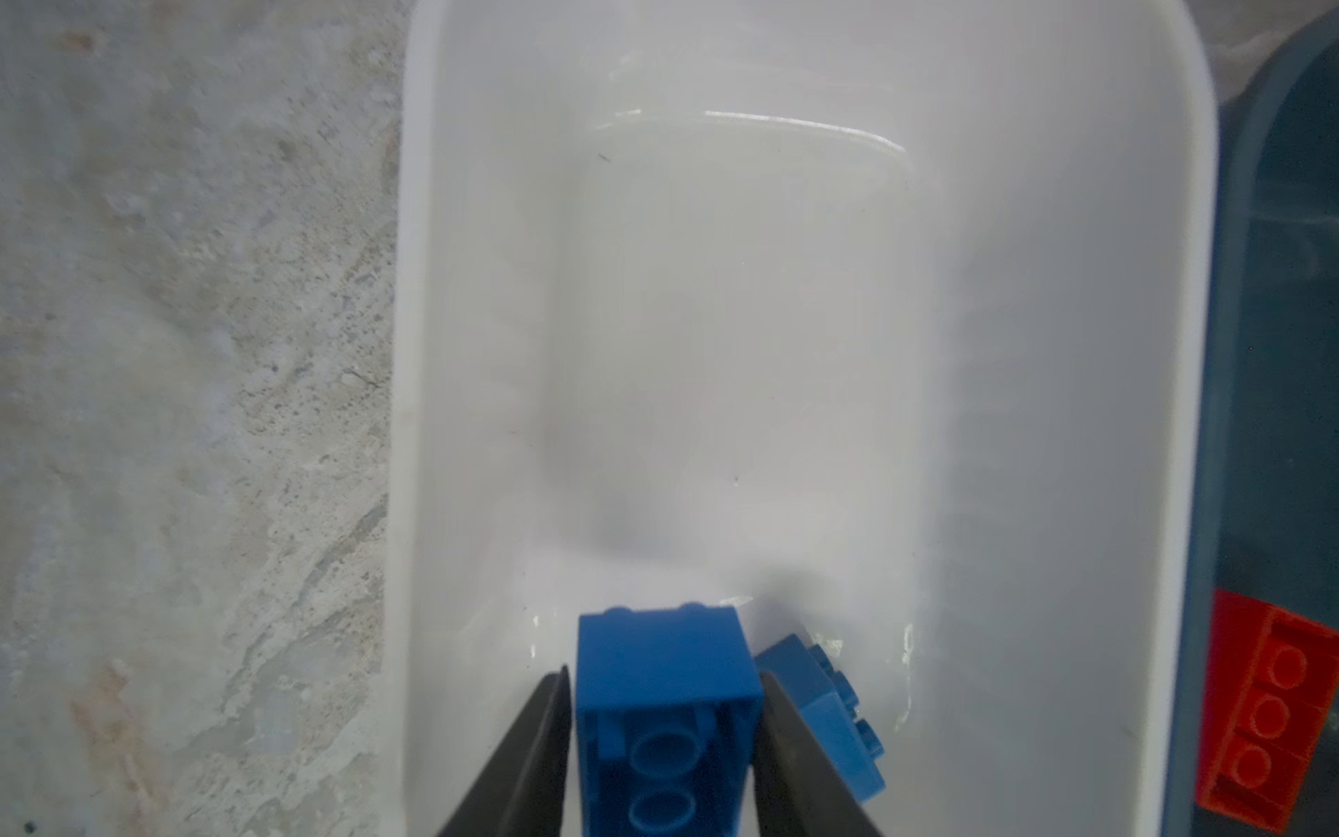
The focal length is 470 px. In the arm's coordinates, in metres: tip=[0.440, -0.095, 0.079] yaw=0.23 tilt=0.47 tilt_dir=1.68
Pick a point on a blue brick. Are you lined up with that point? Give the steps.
Blue brick: pixel (671, 695)
Going straight down, the gripper lands at: (655, 700)
Offset right in the picture ≈ 0.001 m
Offset up in the picture ≈ 0.010 m
Picture right, in the arm's axes = (cos(yaw), sin(yaw)) = (cos(0.23), sin(0.23)) = (0.974, 0.228)
Picture up, in the arm's axes = (-sin(yaw), cos(yaw)) = (-0.228, 0.974)
Move = offset right × picture right + offset up × picture up = 0.001 × (0.974, 0.228) + 0.010 × (-0.228, 0.974) = (-0.001, 0.010) m
Target = tip + move = (0.440, -0.095) + (-0.001, 0.010) = (0.439, -0.085) m
Length of the move = √((-0.001)² + 0.010²) = 0.010 m
Lined up (within 0.02 m)? 0.010 < 0.02, so yes
